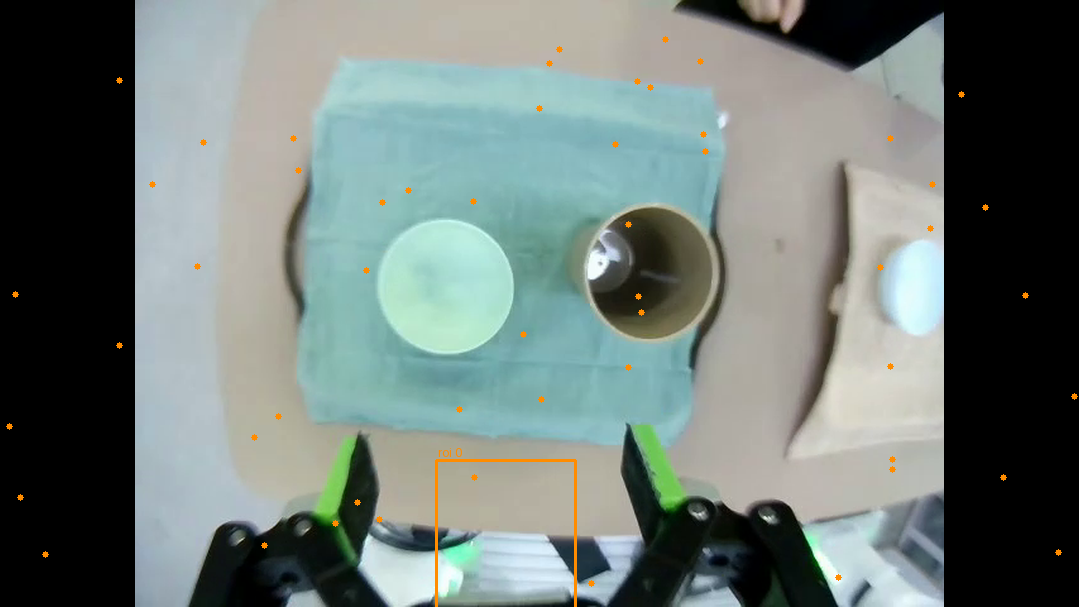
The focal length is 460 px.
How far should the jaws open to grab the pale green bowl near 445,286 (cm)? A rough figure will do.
12 cm.

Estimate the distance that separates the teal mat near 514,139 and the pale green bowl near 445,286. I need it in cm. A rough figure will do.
15 cm.

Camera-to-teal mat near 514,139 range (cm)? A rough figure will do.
40 cm.

